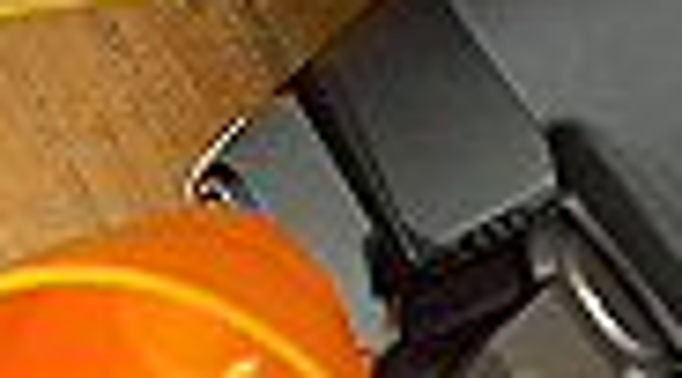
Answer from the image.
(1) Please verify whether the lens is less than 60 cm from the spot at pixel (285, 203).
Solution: No.
